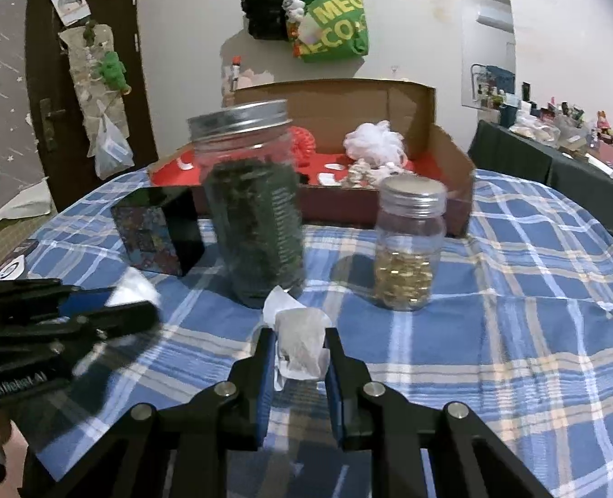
**What's the range from the camera to the spot at pixel column 339, row 283 (meters)? A rough figure will do.**
Roughly 0.20 m.

**What distance separates the spot at pixel column 224, row 48 from the camera (meters)? A rough figure will do.**
Roughly 1.13 m.

**What is the distance between the camera and the spot at pixel column 99, row 349 (meters)? A rough figure will do.**
Roughly 0.15 m.

**Report the depth value at the spot at pixel column 320, row 68. Use meters. A rough figure will do.**
Roughly 1.13 m.

**Which is closest to the camera between the spot at pixel column 241, row 266 and the spot at pixel column 529, row 244?**
The spot at pixel column 241, row 266.

**So how far away from us is the spot at pixel column 114, row 146 in this picture (meters)? A rough figure will do.**
Roughly 1.06 m.

**The spot at pixel column 241, row 266 and the spot at pixel column 99, row 349: distance (meters)? A rough figure will do.**
Roughly 0.12 m.

